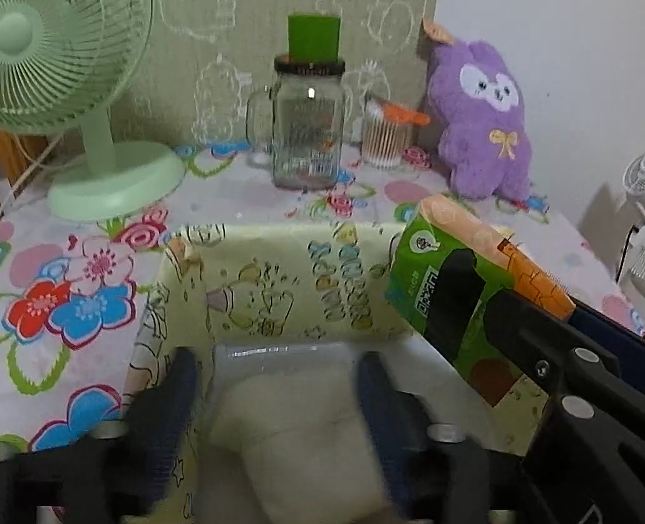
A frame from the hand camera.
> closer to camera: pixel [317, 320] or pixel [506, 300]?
pixel [506, 300]
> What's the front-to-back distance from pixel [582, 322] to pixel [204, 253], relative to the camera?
3.2 inches
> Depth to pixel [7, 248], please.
11.7 inches
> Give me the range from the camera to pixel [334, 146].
15.7 inches
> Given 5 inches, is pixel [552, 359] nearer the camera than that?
yes
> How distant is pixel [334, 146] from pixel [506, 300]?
12.6 inches
